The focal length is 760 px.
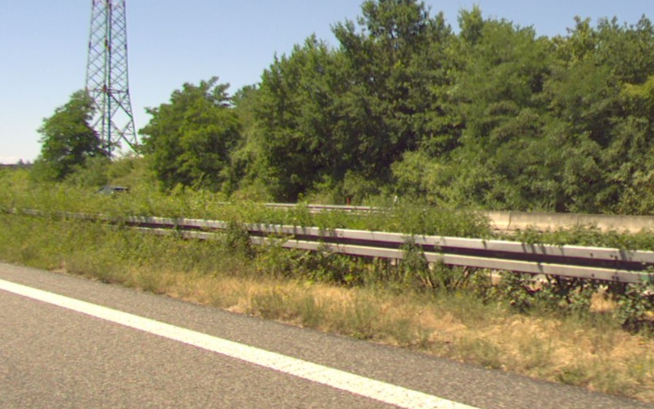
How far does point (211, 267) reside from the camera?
1130 centimetres

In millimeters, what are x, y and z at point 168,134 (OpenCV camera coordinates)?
(-12123, -5408, 63153)

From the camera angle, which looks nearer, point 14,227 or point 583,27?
point 14,227

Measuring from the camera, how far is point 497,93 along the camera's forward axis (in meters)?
39.1

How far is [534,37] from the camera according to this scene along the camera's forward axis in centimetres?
3943

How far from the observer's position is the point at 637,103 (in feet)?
106

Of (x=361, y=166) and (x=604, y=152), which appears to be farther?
(x=361, y=166)

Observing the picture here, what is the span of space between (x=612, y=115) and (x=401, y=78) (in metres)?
15.8

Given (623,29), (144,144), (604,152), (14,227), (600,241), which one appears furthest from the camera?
(144,144)

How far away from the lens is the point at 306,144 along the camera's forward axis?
50.3 metres

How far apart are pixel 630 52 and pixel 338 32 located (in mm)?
19339

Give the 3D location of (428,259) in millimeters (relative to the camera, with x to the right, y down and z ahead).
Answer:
(1154, 604, 8572)

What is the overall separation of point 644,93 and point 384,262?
84.9ft

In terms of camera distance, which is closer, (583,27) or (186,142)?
(583,27)

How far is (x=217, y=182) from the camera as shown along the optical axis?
60156 millimetres

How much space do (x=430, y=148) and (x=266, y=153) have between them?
49.1 ft

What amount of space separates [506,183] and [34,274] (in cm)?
2650

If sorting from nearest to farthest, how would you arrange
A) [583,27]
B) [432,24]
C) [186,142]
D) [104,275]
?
[104,275] < [583,27] < [432,24] < [186,142]

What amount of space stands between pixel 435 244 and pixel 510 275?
4.64 ft

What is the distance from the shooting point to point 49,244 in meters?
15.3

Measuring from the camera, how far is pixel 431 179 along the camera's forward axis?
40.3 m

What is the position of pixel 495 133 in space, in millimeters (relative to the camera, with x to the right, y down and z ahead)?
(7862, -3215, 34818)

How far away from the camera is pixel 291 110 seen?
54.7m
